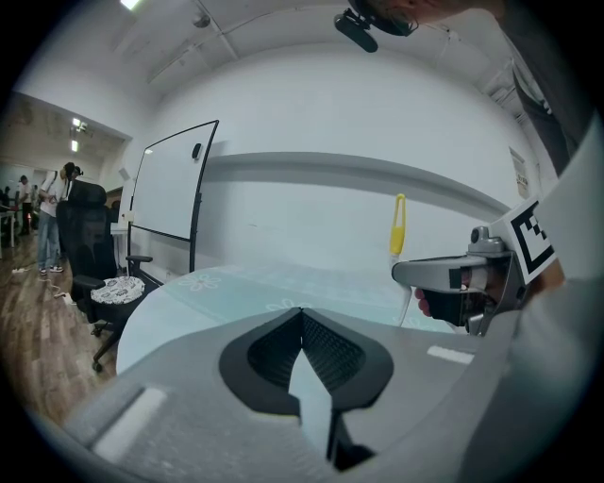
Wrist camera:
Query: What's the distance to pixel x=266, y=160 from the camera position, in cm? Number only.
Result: 102.6
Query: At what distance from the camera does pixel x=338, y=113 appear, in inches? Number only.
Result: 31.7
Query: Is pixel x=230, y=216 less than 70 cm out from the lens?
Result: no
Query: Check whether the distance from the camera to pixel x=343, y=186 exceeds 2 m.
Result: no
